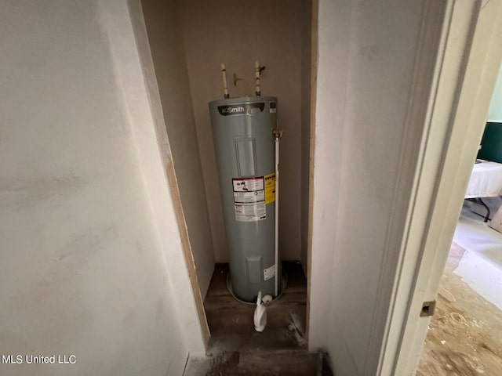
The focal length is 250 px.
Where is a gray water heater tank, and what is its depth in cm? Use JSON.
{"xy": [247, 190], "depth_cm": 184.9}
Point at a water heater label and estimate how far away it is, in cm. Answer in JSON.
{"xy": [249, 199], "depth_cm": 187.6}
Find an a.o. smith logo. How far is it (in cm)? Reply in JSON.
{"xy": [241, 109], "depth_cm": 166.5}
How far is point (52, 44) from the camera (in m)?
0.94
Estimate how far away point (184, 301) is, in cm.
163.4
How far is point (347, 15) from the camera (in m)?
1.14
